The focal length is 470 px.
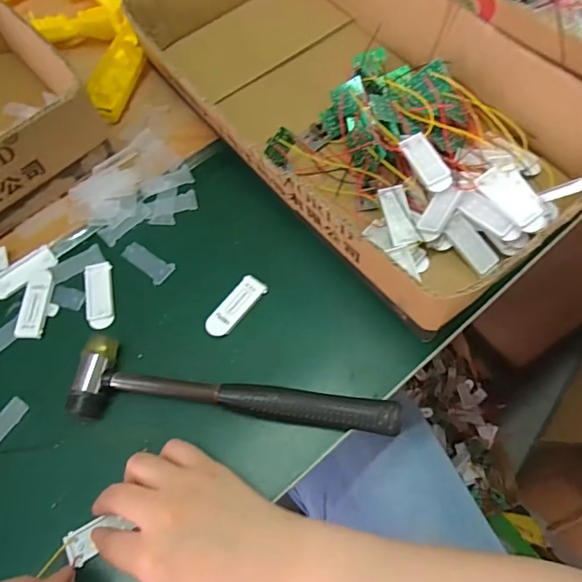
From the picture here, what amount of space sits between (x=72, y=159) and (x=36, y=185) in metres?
0.04

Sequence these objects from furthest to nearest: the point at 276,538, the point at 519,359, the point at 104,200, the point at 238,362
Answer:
1. the point at 519,359
2. the point at 104,200
3. the point at 238,362
4. the point at 276,538

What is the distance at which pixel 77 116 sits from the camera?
0.39 meters

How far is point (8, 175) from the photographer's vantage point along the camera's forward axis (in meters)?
0.38

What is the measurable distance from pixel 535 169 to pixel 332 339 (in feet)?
0.75

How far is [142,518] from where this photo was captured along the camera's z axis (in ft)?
0.89

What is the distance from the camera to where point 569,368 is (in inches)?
37.14

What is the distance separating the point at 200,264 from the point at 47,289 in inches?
5.04

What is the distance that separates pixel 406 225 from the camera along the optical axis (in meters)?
0.38

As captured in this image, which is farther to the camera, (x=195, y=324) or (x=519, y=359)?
(x=519, y=359)

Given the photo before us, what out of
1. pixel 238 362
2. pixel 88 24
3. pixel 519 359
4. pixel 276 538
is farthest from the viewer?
pixel 519 359

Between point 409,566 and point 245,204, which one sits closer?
point 409,566

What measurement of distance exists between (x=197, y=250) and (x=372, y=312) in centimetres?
16.0

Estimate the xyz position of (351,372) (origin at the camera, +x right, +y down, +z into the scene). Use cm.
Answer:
(4.6, 6.2, 36.1)

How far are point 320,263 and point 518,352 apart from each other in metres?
0.80

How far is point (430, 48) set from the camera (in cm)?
45.7

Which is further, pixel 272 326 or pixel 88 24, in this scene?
pixel 88 24

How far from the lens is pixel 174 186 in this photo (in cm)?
44.0

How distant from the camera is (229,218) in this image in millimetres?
428

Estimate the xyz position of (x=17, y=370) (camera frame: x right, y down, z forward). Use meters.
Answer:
(-0.214, 0.062, 0.370)

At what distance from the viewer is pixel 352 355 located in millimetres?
366

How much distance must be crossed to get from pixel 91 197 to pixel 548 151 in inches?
15.96

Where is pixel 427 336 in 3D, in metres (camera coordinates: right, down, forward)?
(0.102, 0.034, 0.354)
